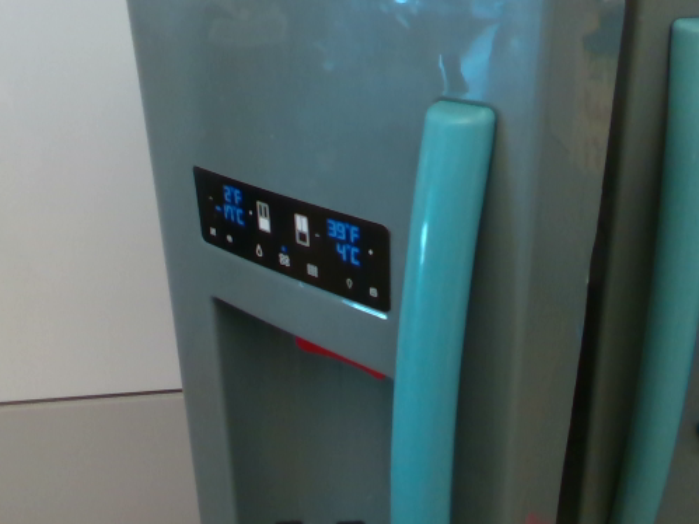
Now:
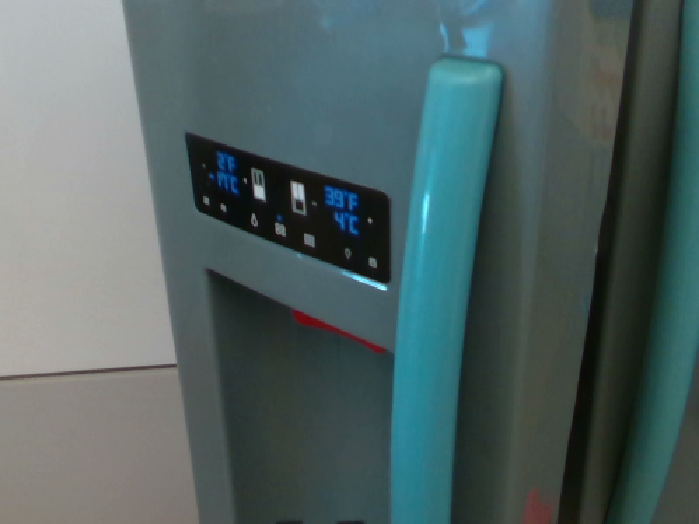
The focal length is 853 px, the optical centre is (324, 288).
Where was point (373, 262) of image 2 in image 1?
[373, 292]
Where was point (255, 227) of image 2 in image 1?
[260, 258]
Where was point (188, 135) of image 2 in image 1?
[196, 169]
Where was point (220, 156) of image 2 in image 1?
[227, 189]
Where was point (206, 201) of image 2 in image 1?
[213, 232]
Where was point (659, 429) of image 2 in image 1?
[653, 453]
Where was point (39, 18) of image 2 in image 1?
[48, 51]
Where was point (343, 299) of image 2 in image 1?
[345, 327]
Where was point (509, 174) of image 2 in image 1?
[503, 210]
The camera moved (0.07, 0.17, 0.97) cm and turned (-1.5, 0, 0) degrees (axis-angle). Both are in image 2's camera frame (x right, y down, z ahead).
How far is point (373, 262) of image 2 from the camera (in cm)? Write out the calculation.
In image 1: (373, 292)
Lens distortion: small
Without the rotation = (373, 292) rotated by (1.5, 0, 0) degrees = (373, 270)
Parallax in y = 270 - 262 = 8 px, too small to triangulate
Estimated depth: about 24.5 cm
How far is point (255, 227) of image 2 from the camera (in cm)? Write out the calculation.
In image 1: (260, 258)
Lens distortion: small
Without the rotation = (260, 258) rotated by (1.5, 0, 0) degrees = (260, 236)
Parallax in y = 236 - 227 = 9 px, too small to triangulate
Estimated depth: about 27.8 cm
